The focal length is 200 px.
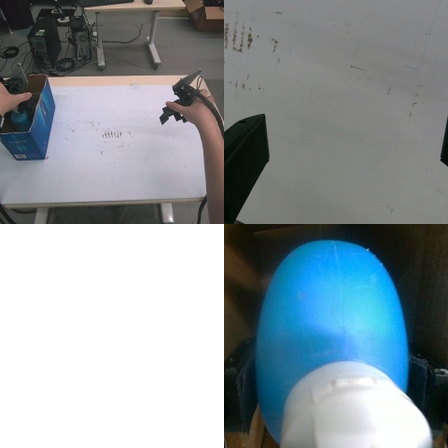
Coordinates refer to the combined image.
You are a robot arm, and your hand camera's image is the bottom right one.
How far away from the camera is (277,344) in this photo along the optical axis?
69mm

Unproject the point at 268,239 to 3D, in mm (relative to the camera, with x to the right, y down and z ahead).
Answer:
(-68, -97, 195)

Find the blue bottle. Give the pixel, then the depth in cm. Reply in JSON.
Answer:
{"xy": [332, 317], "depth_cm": 6.9}

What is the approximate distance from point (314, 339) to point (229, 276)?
0.07m

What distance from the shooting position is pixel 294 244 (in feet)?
0.66

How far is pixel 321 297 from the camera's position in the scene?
70mm

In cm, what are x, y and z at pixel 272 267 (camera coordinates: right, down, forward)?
(-6.7, -7.2, 20.4)

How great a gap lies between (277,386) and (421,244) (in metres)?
0.09

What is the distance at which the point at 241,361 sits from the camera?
0.232 ft

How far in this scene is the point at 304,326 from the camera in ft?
0.22

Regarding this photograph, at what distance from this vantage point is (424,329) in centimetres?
8.4

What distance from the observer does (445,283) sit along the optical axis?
8.2cm

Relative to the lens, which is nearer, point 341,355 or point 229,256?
point 341,355

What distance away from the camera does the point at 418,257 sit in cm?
9.7

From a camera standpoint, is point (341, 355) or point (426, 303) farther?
point (426, 303)

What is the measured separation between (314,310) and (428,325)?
1.78 inches

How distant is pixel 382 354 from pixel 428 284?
4.0 cm

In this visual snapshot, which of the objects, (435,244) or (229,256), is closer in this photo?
(435,244)
